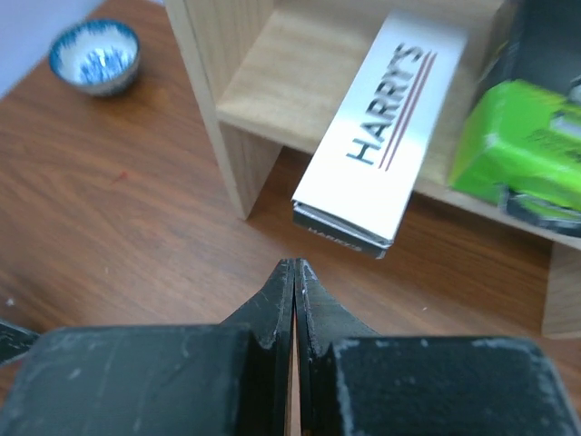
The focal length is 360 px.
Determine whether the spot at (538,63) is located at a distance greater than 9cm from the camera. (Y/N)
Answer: Y
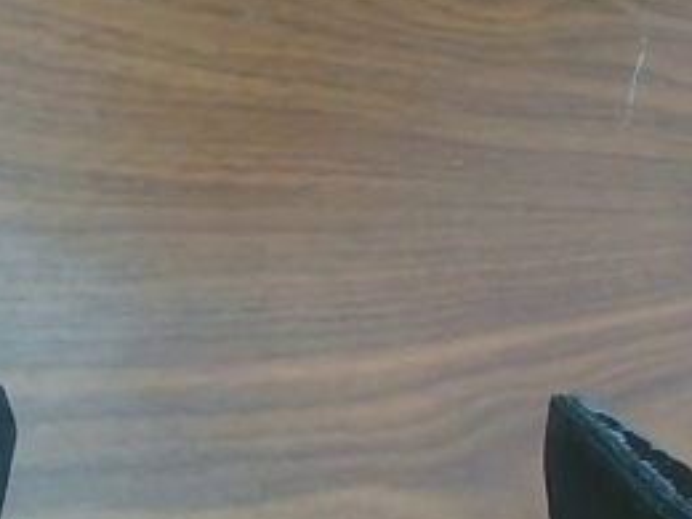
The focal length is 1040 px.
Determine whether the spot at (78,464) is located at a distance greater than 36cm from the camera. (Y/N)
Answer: N
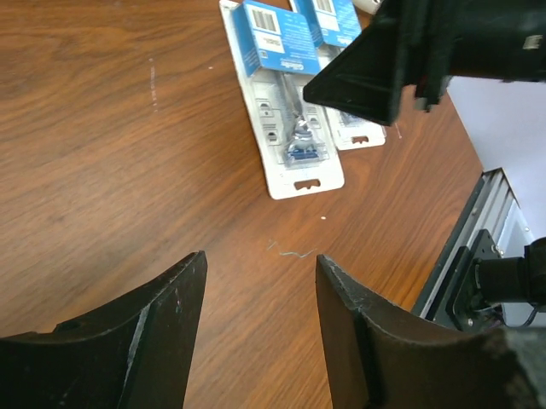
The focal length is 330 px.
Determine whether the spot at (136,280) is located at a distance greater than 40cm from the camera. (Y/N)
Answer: N
